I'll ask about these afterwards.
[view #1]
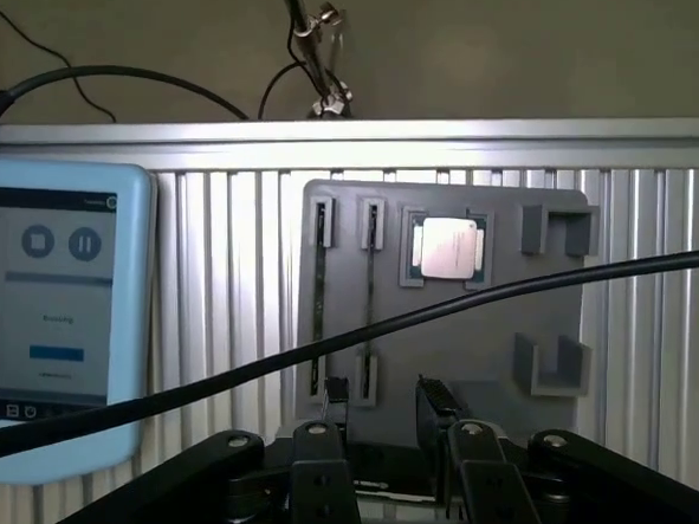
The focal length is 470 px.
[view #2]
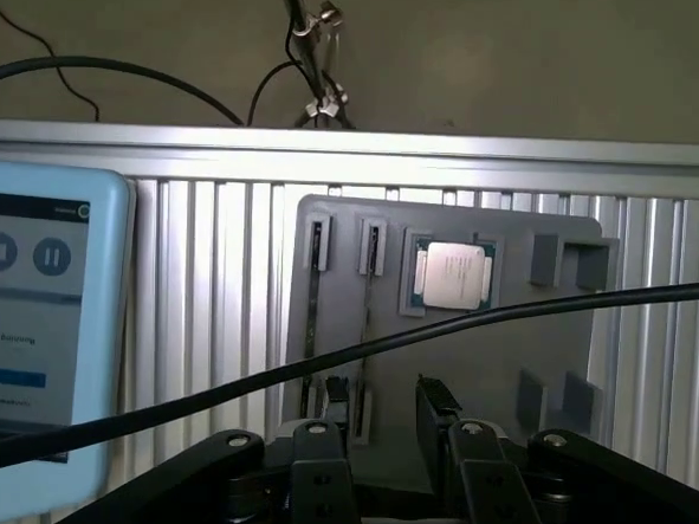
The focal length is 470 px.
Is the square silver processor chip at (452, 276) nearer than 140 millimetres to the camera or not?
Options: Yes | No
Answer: No
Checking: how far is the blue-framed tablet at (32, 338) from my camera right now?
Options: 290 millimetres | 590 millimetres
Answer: 290 millimetres
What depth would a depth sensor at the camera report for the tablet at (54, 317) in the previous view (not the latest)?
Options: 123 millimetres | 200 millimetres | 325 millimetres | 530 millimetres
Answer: 325 millimetres
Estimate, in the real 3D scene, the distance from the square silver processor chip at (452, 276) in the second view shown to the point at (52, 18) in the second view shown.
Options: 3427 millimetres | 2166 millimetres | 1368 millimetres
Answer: 1368 millimetres
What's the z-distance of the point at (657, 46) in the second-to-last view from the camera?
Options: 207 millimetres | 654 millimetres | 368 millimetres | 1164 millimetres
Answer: 1164 millimetres
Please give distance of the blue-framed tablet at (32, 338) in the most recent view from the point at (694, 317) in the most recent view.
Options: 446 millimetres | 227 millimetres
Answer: 446 millimetres
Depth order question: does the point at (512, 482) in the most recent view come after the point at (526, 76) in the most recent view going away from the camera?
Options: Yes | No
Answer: No
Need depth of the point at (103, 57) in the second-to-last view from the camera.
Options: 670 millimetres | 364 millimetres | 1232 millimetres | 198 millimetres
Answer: 1232 millimetres
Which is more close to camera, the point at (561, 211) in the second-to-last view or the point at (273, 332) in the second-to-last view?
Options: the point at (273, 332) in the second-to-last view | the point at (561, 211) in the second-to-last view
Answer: the point at (561, 211) in the second-to-last view
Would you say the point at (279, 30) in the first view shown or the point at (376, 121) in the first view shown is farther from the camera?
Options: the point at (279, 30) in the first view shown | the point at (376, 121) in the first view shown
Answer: the point at (279, 30) in the first view shown
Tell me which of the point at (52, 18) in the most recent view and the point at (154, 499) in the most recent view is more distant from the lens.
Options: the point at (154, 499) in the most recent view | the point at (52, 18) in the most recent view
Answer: the point at (52, 18) in the most recent view
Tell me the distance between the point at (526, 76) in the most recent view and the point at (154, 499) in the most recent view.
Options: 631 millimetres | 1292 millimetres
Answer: 1292 millimetres
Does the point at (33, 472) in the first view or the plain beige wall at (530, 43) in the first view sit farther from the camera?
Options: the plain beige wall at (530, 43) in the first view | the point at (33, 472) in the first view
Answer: the plain beige wall at (530, 43) in the first view
